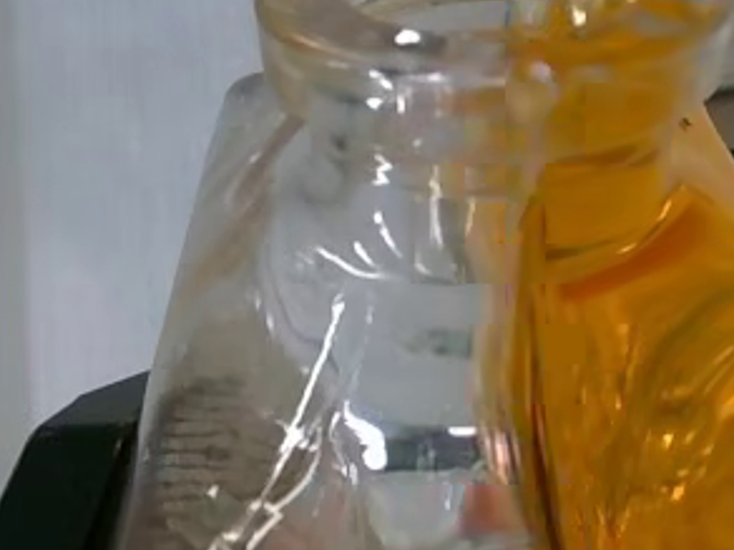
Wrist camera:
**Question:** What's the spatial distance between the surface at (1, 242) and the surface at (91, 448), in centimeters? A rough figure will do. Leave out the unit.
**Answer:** 60

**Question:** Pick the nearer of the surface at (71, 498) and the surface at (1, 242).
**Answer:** surface at (71, 498)

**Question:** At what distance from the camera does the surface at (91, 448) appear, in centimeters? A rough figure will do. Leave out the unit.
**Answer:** 7

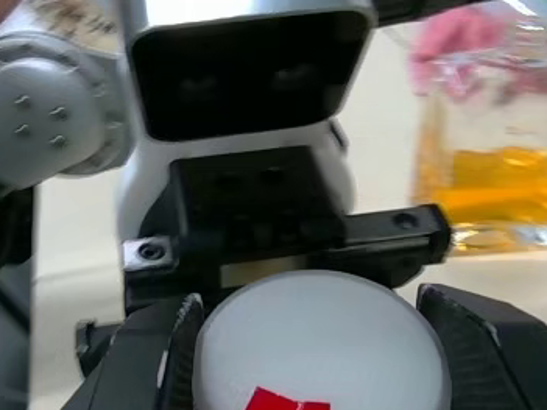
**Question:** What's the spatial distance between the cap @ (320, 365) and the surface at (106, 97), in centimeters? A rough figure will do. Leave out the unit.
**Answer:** 15

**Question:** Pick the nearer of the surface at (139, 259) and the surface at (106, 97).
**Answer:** surface at (139, 259)

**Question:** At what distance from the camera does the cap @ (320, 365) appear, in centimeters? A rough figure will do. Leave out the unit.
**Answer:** 8

